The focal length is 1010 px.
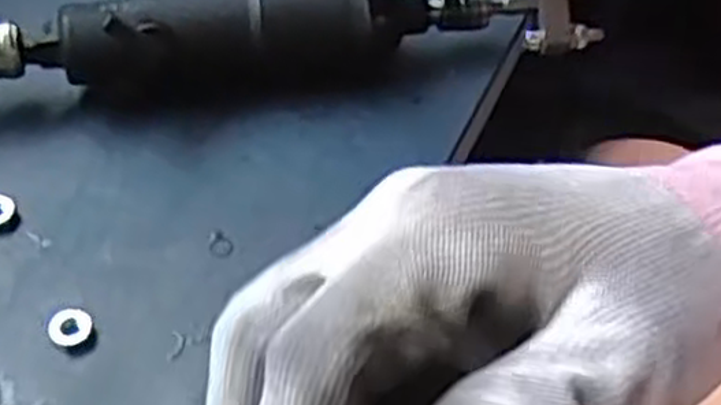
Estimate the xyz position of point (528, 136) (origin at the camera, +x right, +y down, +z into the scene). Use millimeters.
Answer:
(151, -59, 926)

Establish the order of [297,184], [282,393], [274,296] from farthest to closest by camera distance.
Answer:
1. [297,184]
2. [274,296]
3. [282,393]

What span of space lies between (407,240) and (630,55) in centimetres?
112.7

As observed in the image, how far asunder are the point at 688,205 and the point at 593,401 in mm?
59

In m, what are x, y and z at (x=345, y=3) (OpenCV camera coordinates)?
(-0.006, -0.081, 0.417)

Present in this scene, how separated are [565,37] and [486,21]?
1.41 inches

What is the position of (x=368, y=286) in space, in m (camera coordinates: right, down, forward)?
(0.001, 0.015, 0.184)

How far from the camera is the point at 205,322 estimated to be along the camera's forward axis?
13.93 inches

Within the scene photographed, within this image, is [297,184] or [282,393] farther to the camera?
[297,184]

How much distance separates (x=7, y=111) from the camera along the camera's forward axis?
1.381 ft

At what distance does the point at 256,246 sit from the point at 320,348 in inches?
7.92

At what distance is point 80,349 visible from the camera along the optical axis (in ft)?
1.130

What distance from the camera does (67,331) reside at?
346 millimetres

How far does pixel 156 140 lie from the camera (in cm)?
40.9

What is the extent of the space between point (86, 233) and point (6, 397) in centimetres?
7.3

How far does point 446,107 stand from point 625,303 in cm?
24.6

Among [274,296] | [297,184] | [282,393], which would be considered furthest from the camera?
[297,184]

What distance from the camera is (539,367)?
0.596 ft

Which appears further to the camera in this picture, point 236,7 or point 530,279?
point 236,7

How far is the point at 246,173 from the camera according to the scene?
0.400 m

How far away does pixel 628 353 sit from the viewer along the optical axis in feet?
0.608

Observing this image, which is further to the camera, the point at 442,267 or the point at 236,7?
the point at 236,7

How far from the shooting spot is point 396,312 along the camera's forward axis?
18.4 centimetres
